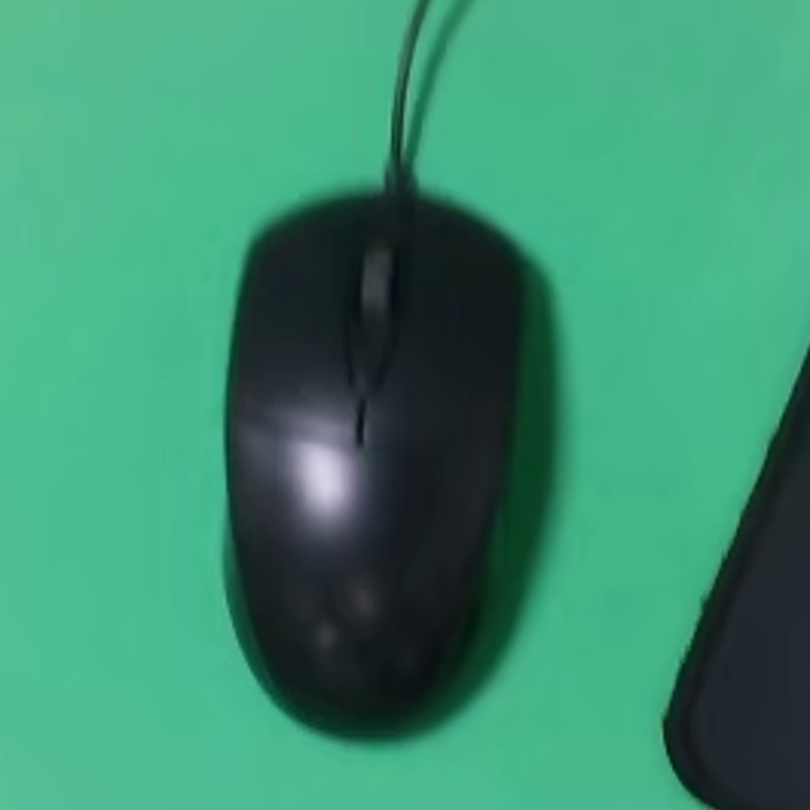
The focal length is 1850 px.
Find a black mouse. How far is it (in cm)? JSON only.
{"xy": [380, 319], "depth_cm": 35.7}
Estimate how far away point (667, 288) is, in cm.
39.2
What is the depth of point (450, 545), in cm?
34.9
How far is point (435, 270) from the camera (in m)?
0.362
